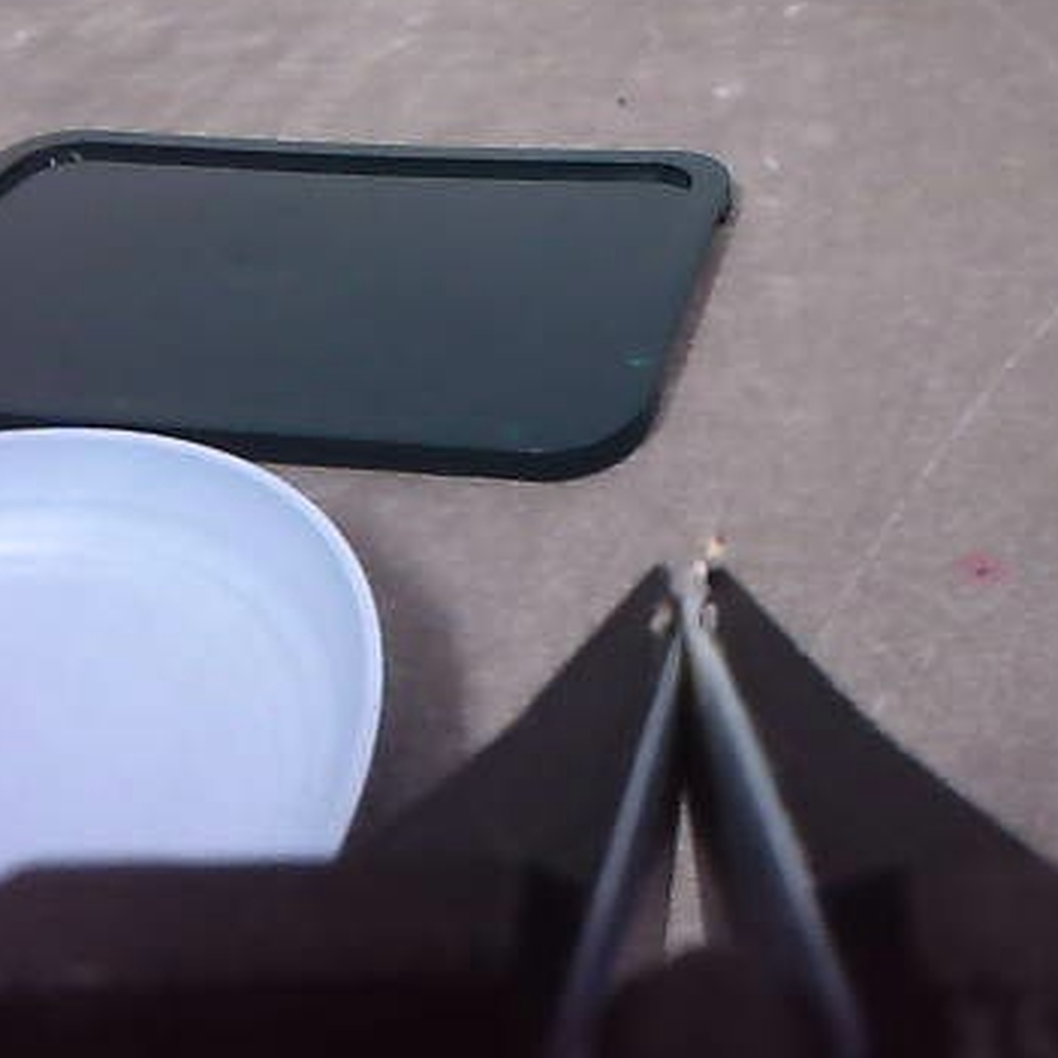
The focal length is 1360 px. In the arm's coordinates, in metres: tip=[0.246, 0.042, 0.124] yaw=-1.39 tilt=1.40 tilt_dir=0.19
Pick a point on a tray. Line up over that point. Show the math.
Tray: pixel (275, 299)
Spot straight below the gripper: below the image
Error right in the image ~ -0.124 m
Error up in the image ~ 0.248 m
Image right, in the arm's axes = (cos(yaw), sin(yaw)) = (cos(-1.39), sin(-1.39)) = (0.180, -0.984)
Image up, in the arm's axes = (-sin(yaw), cos(yaw)) = (0.984, 0.180)
Move = error right * image right + error up * image up = -0.124 * (0.180, -0.984) + 0.248 * (0.984, 0.180) = (0.222, 0.167) m
Goal = tip + move = (0.246, 0.042) + (0.222, 0.167) = (0.468, 0.209) m
Distance to move = sqrt(0.222**2 + 0.167**2) = 0.278 m
Already lined up (within 0.02 m)? 0.278 >= 0.02, so no
